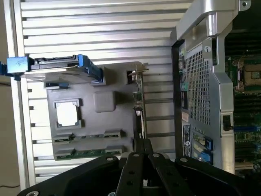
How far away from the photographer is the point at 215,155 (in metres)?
0.216

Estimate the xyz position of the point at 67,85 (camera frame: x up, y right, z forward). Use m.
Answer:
(0.033, -0.139, 0.355)

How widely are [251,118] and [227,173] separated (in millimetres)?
338

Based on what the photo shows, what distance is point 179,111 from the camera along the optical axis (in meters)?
0.353

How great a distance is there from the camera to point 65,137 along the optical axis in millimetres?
341

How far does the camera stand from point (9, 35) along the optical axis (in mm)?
359

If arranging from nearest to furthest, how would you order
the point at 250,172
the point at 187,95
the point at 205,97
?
the point at 205,97 → the point at 187,95 → the point at 250,172

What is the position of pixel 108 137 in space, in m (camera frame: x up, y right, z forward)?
(-0.080, -0.046, 0.345)

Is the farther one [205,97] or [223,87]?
[205,97]

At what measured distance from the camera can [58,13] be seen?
0.361 meters

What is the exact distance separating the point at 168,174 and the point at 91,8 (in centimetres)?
38.7

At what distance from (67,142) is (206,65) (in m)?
0.303

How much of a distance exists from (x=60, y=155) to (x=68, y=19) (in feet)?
0.997

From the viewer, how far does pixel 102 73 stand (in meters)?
0.321

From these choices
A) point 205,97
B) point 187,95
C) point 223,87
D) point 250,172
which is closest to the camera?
point 223,87

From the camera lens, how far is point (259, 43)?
0.342 meters

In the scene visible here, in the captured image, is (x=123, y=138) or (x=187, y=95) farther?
(x=123, y=138)

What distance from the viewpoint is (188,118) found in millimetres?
313

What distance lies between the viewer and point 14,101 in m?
0.366

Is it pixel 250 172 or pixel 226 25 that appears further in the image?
pixel 250 172

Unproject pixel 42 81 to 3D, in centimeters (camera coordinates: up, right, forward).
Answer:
(3.3, -15.4, 28.0)

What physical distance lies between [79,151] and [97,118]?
85 mm

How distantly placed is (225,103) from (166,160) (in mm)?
139
